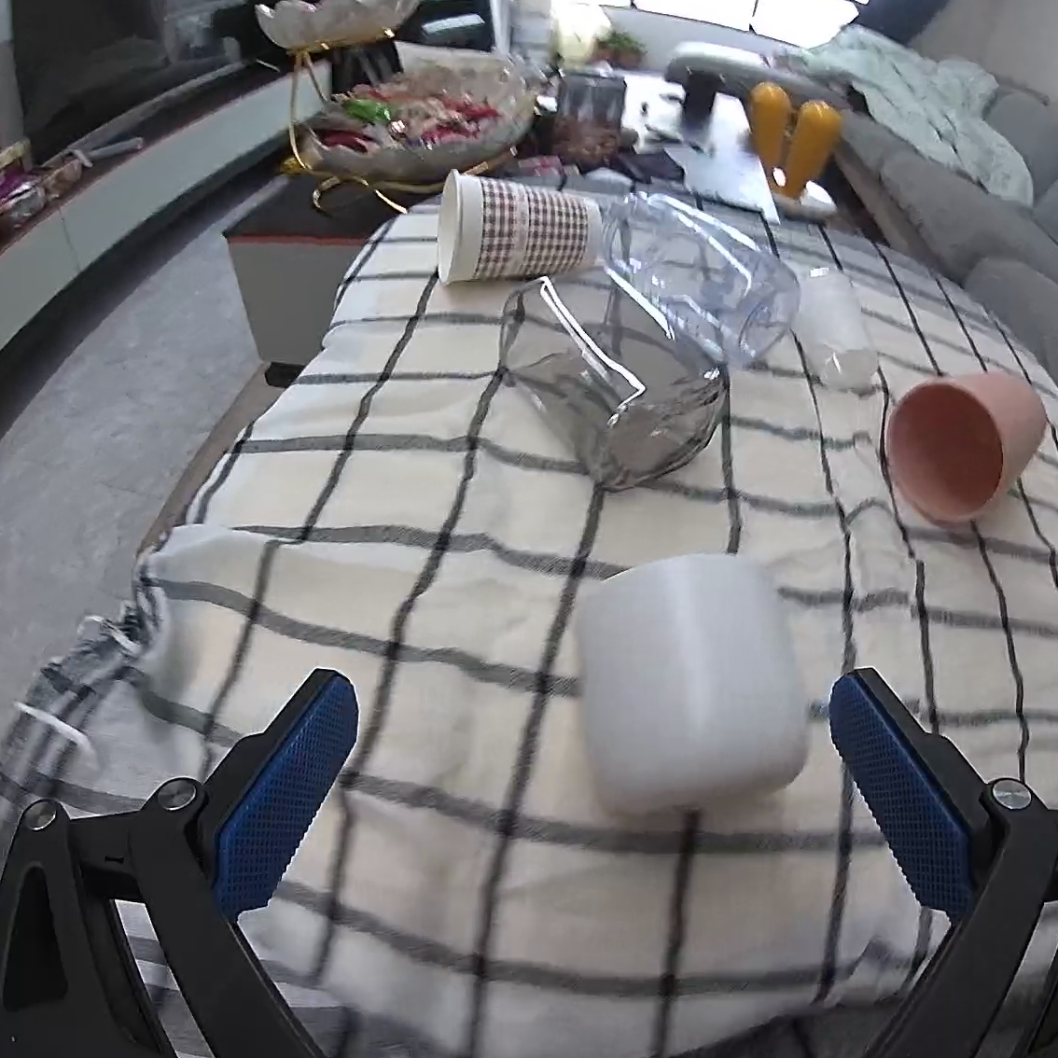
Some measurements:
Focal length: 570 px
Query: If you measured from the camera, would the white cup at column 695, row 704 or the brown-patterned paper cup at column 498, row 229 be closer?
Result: The white cup, by the look of it.
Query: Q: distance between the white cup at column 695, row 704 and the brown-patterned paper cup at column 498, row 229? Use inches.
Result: Around 10.6 inches, point to point.
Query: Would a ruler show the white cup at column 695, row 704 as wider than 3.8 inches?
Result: No
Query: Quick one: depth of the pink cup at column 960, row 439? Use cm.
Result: The pink cup at column 960, row 439 sits about 27.6 centimetres away.
